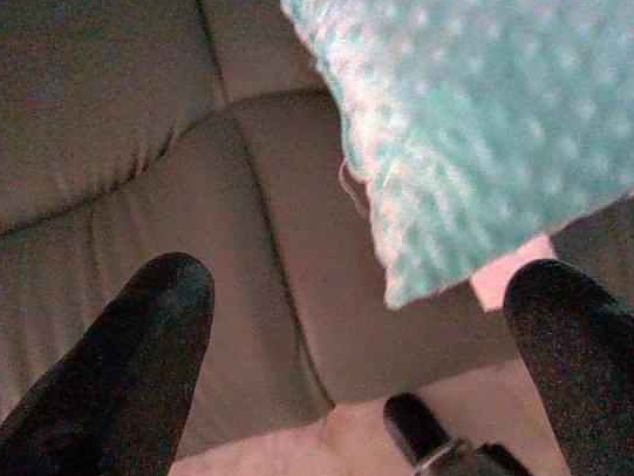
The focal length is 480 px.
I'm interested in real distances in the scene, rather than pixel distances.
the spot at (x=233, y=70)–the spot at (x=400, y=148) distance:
8.1 inches
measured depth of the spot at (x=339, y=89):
11.4 inches
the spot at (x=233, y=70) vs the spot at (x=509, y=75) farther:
The spot at (x=233, y=70)
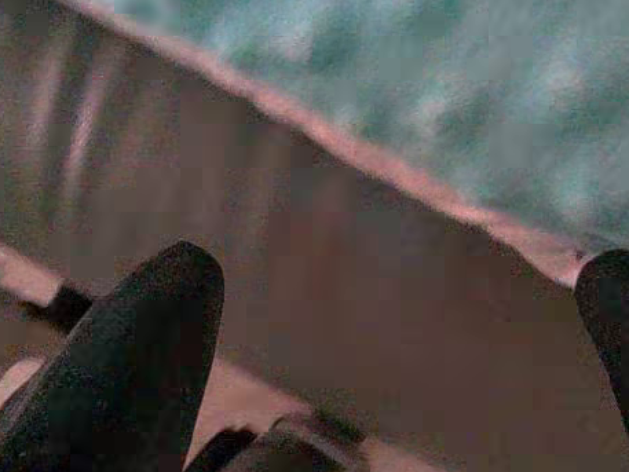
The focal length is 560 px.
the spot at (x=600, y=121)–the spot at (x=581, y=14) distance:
0.6 inches
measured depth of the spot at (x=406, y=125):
3.5 inches
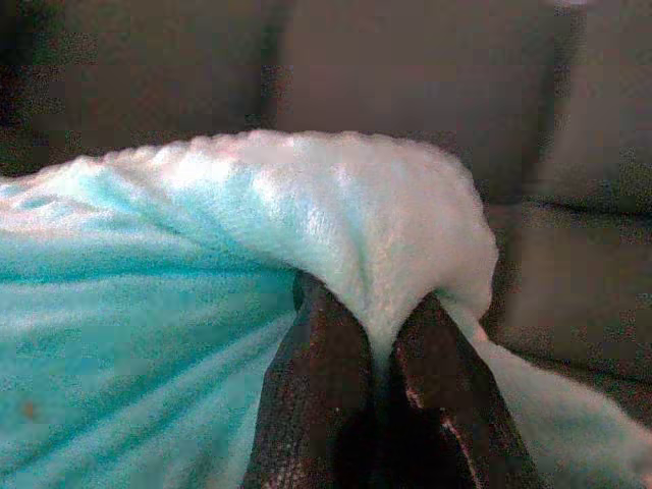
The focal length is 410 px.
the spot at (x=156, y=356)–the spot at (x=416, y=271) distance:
2.3 inches
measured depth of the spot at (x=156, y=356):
3.5 inches
